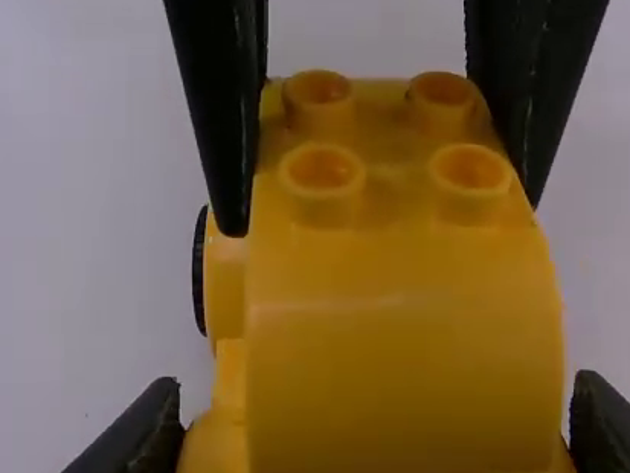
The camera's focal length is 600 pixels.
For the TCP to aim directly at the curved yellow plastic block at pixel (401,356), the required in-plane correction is 0.002 m to the right and 0.034 m up.
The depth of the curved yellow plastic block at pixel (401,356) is 0.057 m.
